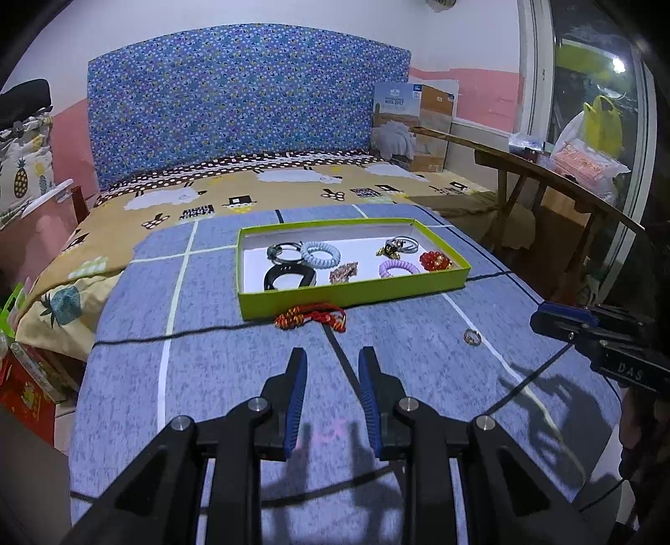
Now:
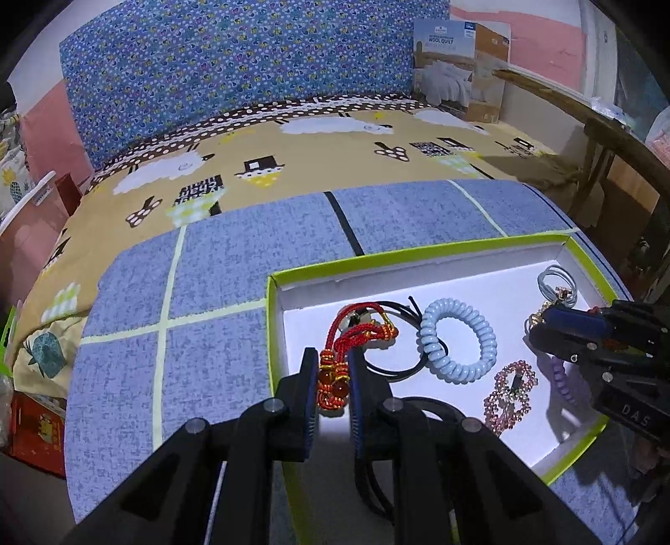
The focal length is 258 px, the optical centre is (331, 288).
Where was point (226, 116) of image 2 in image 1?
[215, 162]
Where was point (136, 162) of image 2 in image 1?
[141, 189]
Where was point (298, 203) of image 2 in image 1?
[259, 213]
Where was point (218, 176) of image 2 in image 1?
[210, 205]
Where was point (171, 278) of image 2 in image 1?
[190, 239]
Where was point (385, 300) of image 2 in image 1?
[289, 242]
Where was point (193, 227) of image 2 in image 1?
[202, 221]
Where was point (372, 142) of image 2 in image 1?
[322, 189]
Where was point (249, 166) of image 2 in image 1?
[232, 200]
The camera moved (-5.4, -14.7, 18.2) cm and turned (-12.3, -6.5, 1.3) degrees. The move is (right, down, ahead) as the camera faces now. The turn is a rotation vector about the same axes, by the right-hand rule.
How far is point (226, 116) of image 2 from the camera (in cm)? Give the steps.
In image 1: (215, 162)
Lens distortion: too large to triangulate
Depth ≈ 84.8 cm
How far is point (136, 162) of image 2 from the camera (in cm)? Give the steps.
In image 1: (141, 189)
Lens distortion: too large to triangulate
Depth ≈ 64.7 cm
